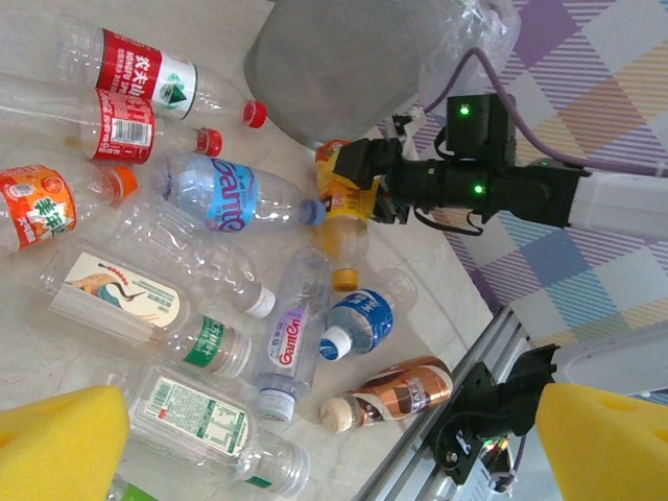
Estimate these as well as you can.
How far to go forward till I'm level with the blue-labelled bottle at column 360, row 320? Answer: Around 0.288 metres forward.
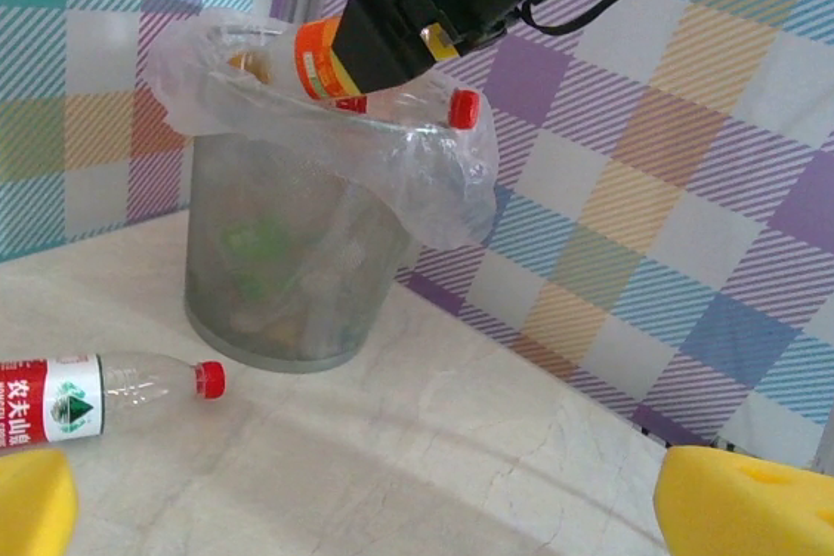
How far to go forward till I'm level with the red cap at column 209, row 373? Answer: Around 0.339 metres forward.
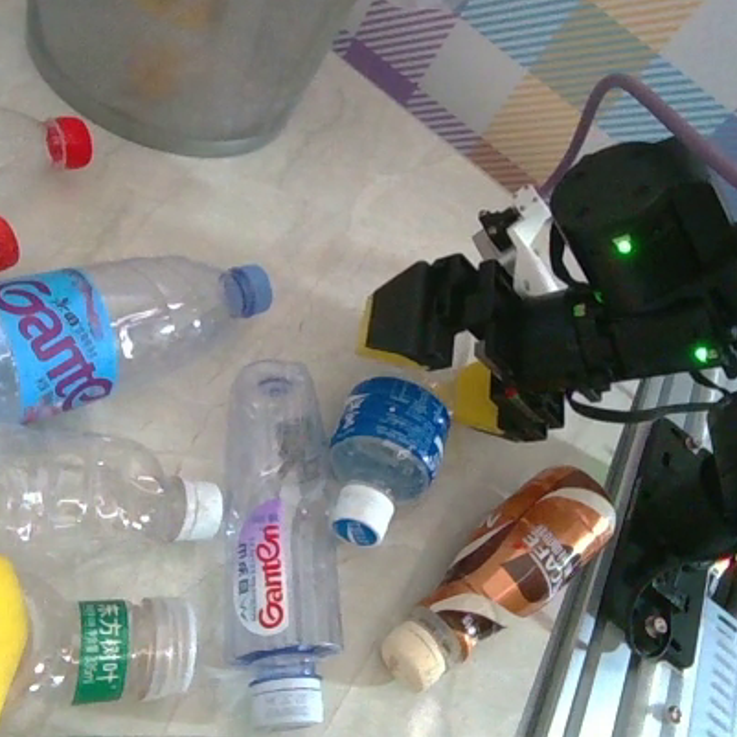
How far to go forward till I'm level with the small blue bottle at column 390, row 438? Answer: Around 0.252 metres forward.
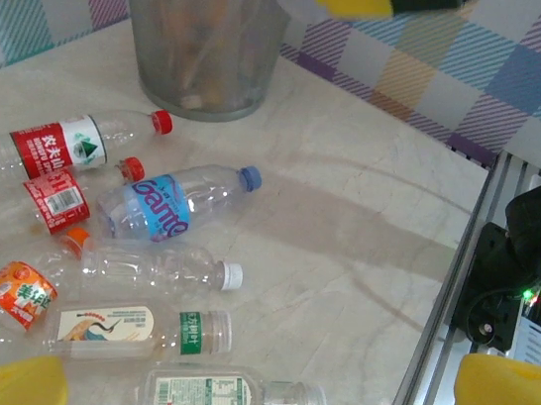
How far to go forward till I'm level with the white label at column 125, row 324? Answer: Around 0.198 metres forward.
